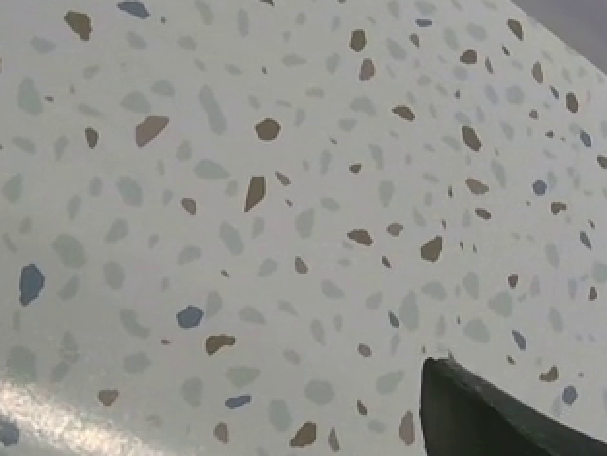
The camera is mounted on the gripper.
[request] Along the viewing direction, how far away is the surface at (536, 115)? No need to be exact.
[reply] 622 mm
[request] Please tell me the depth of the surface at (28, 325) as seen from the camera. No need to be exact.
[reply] 369 mm
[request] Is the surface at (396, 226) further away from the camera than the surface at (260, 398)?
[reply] yes
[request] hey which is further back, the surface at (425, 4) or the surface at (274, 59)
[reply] the surface at (425, 4)
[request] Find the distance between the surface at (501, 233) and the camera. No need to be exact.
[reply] 562 mm
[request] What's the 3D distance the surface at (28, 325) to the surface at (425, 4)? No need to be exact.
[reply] 389 mm
